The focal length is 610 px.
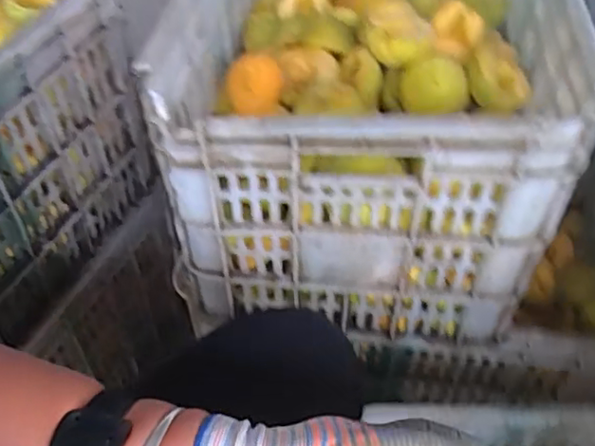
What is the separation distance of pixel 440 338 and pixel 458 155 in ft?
0.77

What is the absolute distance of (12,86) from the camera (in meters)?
0.58

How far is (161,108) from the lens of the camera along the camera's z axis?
0.51m

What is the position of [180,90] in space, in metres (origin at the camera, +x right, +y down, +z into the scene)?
(-0.106, -0.112, 0.581)

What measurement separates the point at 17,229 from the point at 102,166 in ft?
0.49

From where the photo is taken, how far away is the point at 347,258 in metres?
0.58

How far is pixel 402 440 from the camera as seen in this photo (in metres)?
0.31

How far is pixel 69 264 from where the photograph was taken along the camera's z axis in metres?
0.73

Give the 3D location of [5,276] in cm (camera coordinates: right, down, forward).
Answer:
(-30.6, 5.9, 63.1)

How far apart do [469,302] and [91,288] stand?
18.64 inches

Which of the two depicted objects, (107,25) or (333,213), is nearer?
(333,213)

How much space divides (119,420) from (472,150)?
1.054 feet

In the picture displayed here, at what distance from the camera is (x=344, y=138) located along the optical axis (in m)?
0.47

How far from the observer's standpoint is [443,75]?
2.057 feet

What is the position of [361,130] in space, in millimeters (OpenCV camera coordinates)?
(45, -62, 466)

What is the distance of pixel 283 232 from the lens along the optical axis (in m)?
0.56

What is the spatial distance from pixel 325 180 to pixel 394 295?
15.4 cm

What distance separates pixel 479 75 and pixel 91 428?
18.74 inches

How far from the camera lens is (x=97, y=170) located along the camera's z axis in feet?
2.43

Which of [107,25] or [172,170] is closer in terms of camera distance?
[172,170]
